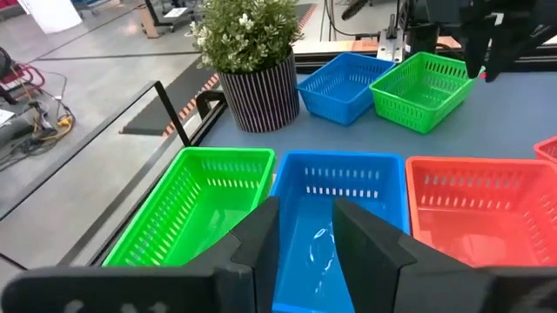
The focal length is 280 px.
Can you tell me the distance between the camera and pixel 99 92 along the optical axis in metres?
2.744

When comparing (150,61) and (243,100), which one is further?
(150,61)

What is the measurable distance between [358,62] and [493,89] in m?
0.233

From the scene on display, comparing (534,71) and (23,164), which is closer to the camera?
(534,71)

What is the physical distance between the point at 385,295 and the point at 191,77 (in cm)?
279.9

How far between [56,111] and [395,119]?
10.276 ft

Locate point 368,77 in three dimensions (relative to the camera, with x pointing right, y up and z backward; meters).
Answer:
(0.169, 0.157, -0.543)

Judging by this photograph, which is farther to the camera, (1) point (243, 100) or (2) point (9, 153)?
(2) point (9, 153)

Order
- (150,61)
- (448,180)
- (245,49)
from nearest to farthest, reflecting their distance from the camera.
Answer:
(448,180)
(245,49)
(150,61)

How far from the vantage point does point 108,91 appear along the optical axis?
2.730 meters

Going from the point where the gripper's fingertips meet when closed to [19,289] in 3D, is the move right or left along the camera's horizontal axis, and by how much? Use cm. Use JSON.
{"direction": "left", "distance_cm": 4.2}

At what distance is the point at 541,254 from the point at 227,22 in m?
0.420

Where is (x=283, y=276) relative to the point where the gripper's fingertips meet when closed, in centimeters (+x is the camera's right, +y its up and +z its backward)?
(-0.8, -8.8, -14.7)

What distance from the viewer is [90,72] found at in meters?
3.176

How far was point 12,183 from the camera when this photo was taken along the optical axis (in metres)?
1.936

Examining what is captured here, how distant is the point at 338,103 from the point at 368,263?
1.301 feet

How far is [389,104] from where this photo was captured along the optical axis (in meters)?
0.438

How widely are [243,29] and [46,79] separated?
156.47 inches

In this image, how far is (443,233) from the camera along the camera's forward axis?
26.1 centimetres

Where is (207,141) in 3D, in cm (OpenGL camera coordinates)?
(-13.2, 3.2, -50.5)

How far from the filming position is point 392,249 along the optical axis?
0.064 meters

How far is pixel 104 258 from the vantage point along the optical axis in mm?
334

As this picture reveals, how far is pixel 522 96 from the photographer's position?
17.57 inches

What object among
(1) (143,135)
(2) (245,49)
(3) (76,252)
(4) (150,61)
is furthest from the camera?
(4) (150,61)

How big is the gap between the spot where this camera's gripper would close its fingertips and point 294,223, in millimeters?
192

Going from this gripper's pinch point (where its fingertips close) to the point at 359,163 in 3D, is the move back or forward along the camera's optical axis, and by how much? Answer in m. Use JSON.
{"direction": "forward", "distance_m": 0.165}

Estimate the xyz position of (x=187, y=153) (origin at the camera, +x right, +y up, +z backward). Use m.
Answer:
(-0.107, 0.007, -0.323)
